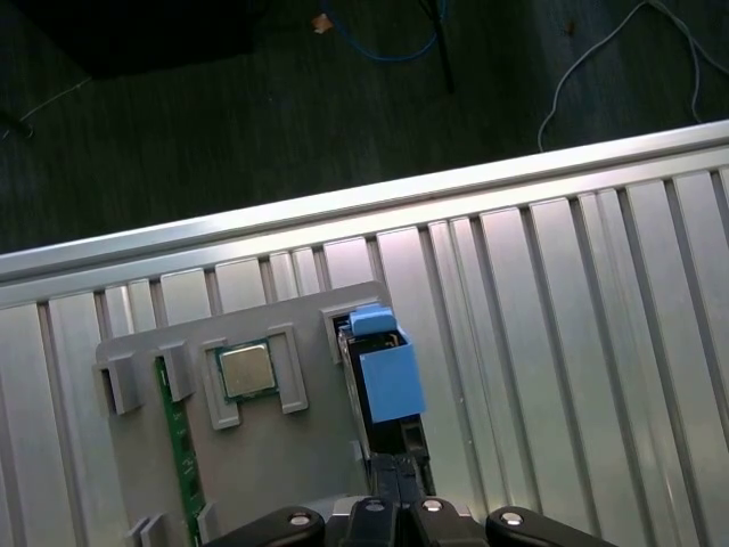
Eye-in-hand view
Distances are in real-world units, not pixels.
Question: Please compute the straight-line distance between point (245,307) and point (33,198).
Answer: Approximately 42.0 in

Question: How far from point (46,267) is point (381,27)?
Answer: Approximately 43.7 in

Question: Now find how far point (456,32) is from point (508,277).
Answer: Approximately 42.6 in

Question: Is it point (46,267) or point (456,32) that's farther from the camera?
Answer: Point (456,32)

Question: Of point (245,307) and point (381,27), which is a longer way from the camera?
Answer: Point (381,27)

